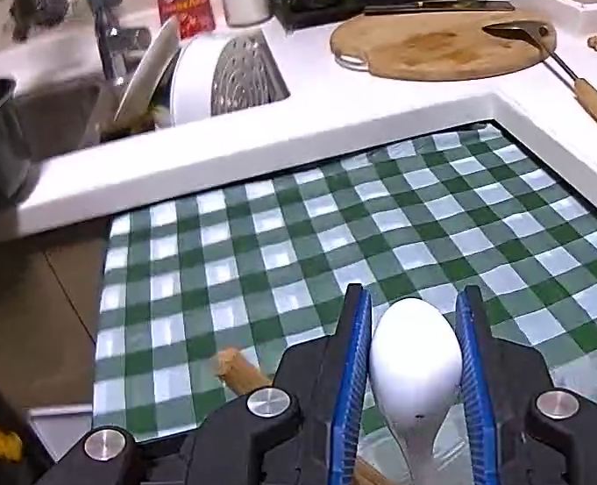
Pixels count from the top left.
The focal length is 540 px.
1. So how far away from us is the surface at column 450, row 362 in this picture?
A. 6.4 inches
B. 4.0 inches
B. 4.0 inches
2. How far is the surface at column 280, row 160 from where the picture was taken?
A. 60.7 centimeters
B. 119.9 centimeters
A. 60.7 centimeters
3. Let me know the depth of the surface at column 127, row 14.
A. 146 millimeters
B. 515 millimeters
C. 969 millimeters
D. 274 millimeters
C. 969 millimeters
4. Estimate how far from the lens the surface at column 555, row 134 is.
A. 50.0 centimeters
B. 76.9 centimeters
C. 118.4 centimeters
A. 50.0 centimeters
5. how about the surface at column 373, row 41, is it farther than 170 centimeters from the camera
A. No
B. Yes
A. No
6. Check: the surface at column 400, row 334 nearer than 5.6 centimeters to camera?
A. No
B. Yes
A. No
